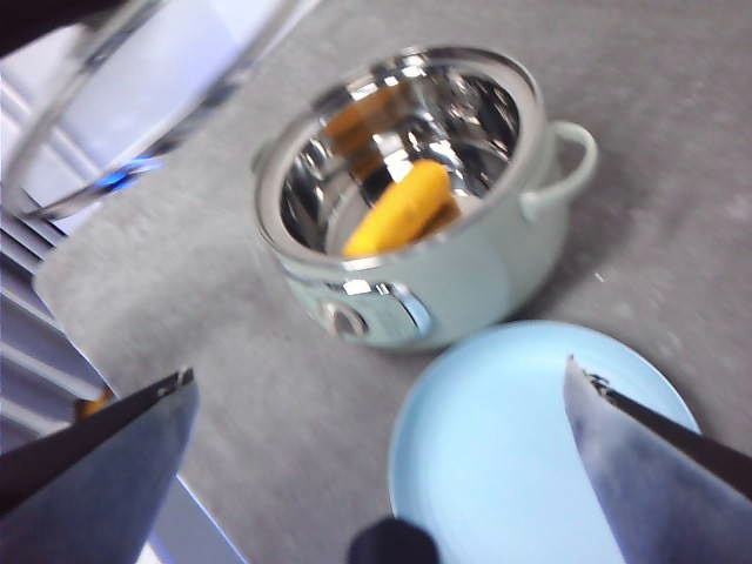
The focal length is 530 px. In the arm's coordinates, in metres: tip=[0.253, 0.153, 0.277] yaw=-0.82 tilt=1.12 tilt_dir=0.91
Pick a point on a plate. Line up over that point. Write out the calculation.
Plate: at (517, 458)
Spot straight below the gripper: below the image
Gap right in the image ≈ 0.013 m
Gap up in the image ≈ 0.083 m
Image right, in the arm's axes = (cos(yaw), sin(yaw)) = (cos(-0.82), sin(-0.82)) = (0.682, -0.731)
Image up, in the arm's axes = (-sin(yaw), cos(yaw)) = (0.731, 0.682)
Move = gap right * image right + gap up * image up = 0.013 * (0.682, -0.731) + 0.083 * (0.731, 0.682) = (0.070, 0.047) m
New position = tip + move = (0.253, 0.153) + (0.070, 0.047) = (0.323, 0.200) m
Distance to move = sqrt(0.070^2 + 0.047^2) = 0.084 m
Lined up to begin with (within 0.02 m)? 0.084 >= 0.02, so no
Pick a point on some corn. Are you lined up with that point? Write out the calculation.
Corn: at (398, 210)
Spot straight below the gripper: below the image
Gap right in the image ≈ -0.044 m
Gap up in the image ≈ 0.265 m
Image right, in the arm's axes = (cos(yaw), sin(yaw)) = (cos(-0.82), sin(-0.82)) = (0.682, -0.731)
Image up, in the arm's axes = (-sin(yaw), cos(yaw)) = (0.731, 0.682)
Move = gap right * image right + gap up * image up = -0.044 * (0.682, -0.731) + 0.265 * (0.731, 0.682) = (0.164, 0.213) m
New position = tip + move = (0.253, 0.153) + (0.164, 0.213) = (0.417, 0.366) m
Distance to move = sqrt(0.164^2 + 0.213^2) = 0.269 m
Lined up (within 0.02 m)? 0.269 >= 0.02, so no
